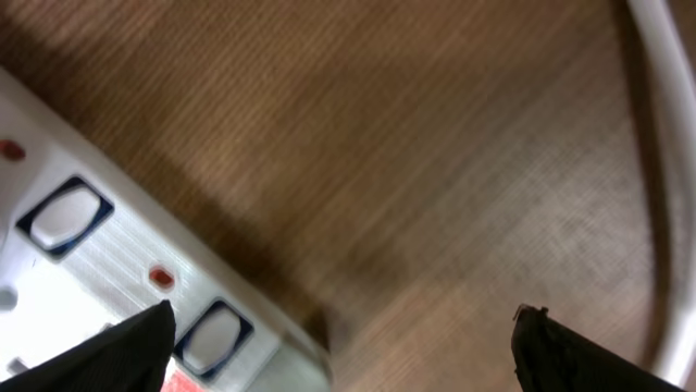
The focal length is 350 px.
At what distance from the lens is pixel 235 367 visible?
0.342ft

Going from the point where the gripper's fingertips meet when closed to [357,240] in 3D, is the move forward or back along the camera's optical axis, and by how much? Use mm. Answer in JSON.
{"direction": "forward", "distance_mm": 29}

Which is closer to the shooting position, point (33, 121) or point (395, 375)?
point (33, 121)

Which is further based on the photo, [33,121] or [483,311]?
[483,311]

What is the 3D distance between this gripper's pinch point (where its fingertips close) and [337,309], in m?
0.032

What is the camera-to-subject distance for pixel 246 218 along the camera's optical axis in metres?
0.121

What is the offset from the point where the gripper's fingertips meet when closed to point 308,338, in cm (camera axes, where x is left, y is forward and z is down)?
(1.3, 2.8, 1.5)

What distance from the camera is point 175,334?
0.332 feet

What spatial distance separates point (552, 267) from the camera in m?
0.129

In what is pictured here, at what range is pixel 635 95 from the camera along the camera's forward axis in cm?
12.5

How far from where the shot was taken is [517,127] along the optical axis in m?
0.124

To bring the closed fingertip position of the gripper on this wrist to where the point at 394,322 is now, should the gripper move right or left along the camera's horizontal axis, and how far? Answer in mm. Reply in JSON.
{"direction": "right", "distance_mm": 18}

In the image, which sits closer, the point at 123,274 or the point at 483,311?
the point at 123,274

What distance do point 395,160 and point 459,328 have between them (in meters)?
0.066

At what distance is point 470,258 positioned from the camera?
0.417ft

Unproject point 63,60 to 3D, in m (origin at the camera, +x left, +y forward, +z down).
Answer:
(0.091, 0.113, -0.044)

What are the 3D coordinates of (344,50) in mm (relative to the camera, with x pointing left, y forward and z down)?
(0, 118, -48)

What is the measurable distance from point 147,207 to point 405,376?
10.7 centimetres

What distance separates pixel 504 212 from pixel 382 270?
0.048 meters

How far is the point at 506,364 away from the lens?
133 millimetres

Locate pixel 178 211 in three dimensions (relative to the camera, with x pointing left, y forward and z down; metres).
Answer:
(0.057, 0.120, 0.006)

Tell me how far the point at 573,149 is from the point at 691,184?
48 mm

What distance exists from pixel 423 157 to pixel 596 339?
0.097 meters

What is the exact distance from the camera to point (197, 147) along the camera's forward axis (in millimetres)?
118

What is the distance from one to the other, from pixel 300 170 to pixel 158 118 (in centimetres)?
5.0
